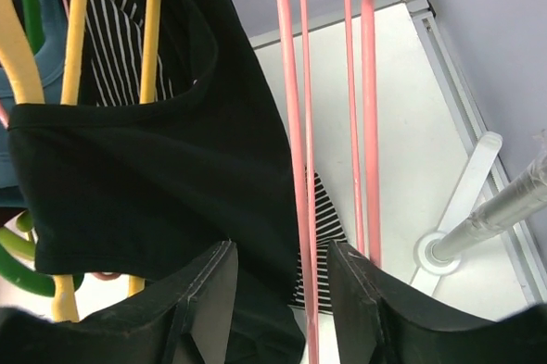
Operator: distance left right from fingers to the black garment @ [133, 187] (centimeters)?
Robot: 8.0 cm to the left
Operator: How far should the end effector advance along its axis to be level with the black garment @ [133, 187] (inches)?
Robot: 2.0 in
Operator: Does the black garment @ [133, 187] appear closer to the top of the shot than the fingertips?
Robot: yes
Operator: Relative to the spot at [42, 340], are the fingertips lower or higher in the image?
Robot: higher
